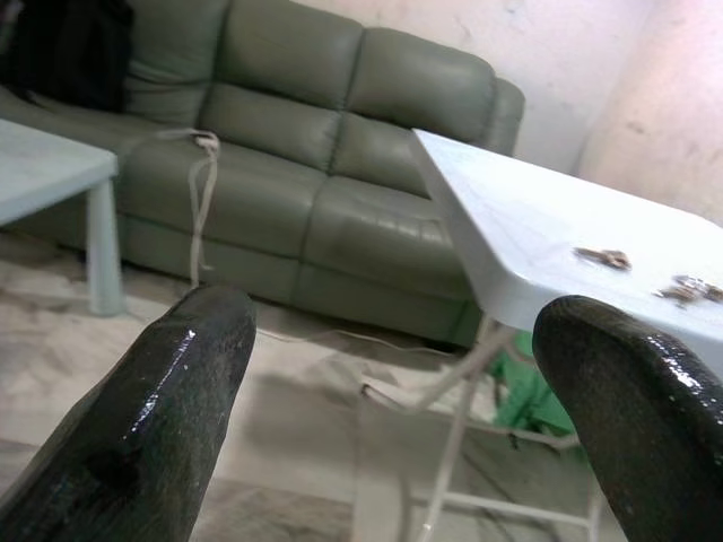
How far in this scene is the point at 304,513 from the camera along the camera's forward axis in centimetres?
88.2

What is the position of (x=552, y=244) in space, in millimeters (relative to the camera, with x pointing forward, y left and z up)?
(485, -194, 25)

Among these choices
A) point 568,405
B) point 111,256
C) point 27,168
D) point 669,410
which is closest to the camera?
point 669,410

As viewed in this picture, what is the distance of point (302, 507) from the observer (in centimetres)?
88.9

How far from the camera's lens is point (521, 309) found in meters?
0.362

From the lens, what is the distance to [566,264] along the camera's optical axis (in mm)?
432

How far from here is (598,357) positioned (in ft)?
0.260

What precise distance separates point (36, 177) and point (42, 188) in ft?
0.106

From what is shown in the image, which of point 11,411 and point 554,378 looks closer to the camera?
point 554,378

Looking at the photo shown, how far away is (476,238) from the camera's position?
44.7cm

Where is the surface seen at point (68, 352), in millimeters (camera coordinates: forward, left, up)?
(1033, 689, -194)

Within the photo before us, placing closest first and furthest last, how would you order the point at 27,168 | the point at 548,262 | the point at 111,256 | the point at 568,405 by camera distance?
the point at 568,405 → the point at 548,262 → the point at 27,168 → the point at 111,256

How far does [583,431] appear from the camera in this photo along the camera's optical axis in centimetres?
8.4

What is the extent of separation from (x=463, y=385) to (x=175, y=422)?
841 mm

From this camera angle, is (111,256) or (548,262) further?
(111,256)

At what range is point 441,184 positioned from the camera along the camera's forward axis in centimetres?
63.0

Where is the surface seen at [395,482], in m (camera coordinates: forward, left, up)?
(0.993, -0.057, -0.468)

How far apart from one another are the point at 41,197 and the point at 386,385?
89.7 cm

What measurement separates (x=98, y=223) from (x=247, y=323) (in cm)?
113.9

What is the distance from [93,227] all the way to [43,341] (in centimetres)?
28.6

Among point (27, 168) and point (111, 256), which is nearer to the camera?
point (27, 168)

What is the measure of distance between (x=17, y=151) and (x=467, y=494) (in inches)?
46.60

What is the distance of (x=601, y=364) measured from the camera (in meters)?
0.078
